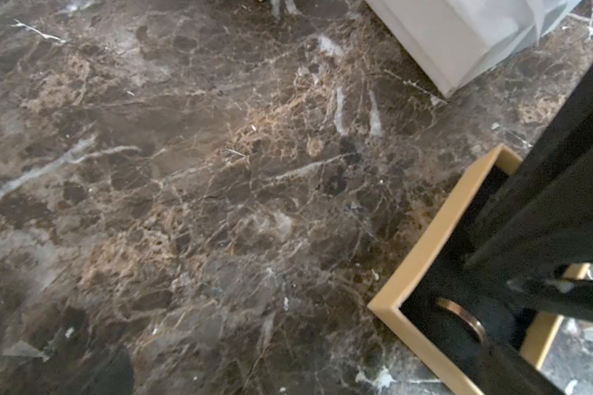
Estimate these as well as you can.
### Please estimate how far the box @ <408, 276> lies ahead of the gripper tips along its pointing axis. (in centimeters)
~2.6cm

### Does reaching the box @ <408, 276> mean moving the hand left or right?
right

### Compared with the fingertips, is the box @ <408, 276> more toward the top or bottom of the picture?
top

